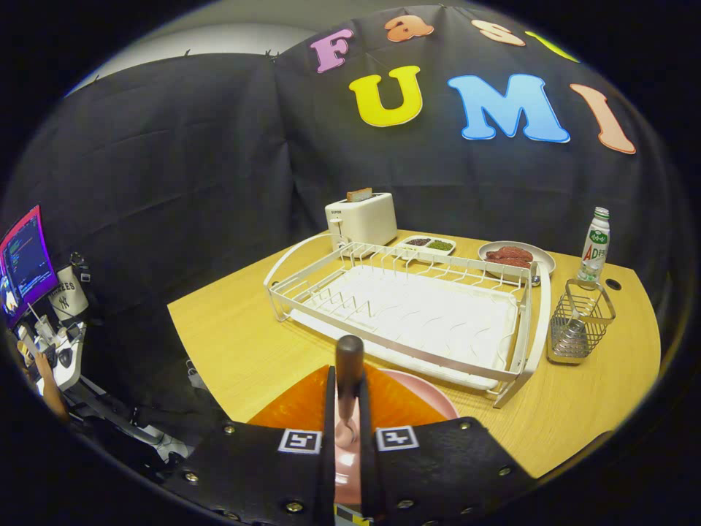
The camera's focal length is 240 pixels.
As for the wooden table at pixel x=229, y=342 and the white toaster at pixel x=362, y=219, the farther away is the white toaster.
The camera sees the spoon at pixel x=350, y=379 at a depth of 4.2 inches.
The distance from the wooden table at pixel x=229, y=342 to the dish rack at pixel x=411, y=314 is 11.5 inches.
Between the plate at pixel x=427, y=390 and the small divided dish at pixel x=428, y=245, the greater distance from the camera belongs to the small divided dish.
